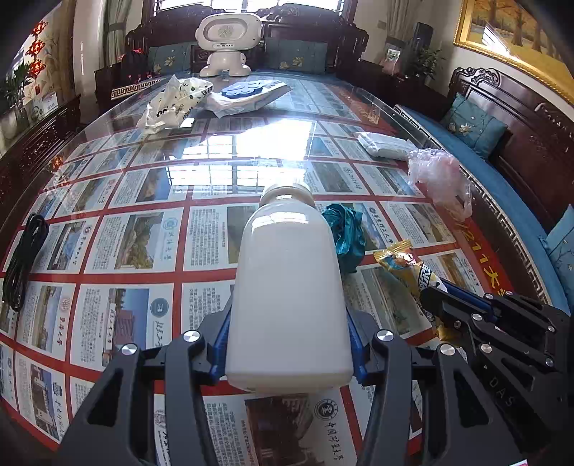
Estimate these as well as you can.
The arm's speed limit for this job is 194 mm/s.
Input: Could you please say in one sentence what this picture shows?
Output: The picture shows a black gripper with a white bottle between its fingers over a table scattered with wrappers and bags, in a room with carved wooden seating.
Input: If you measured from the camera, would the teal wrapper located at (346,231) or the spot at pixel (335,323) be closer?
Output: For the teal wrapper located at (346,231) versus the spot at pixel (335,323), closer to the camera is the spot at pixel (335,323).
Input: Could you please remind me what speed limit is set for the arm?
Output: 194 mm/s.
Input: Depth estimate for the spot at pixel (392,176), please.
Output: The spot at pixel (392,176) sits 29.2 cm from the camera.
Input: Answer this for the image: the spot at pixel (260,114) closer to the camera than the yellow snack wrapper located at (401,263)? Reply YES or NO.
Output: NO
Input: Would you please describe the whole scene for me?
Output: A black gripper is around a white bottle above a table whose covering is printed with pictures and text in a red grid. Several crumpled wrappers and bags lie on the table, including a teal one and a yellow one, with a black coiled item on the left and a white robot-like object at the far end. Dark carved wooden seats with blue cushions stand around the table.
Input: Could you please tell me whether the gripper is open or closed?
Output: Partly open, around a white bottle.
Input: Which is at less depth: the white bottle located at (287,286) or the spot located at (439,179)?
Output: Of the two, the white bottle located at (287,286) and the spot located at (439,179), the one nearest the camera is the white bottle.
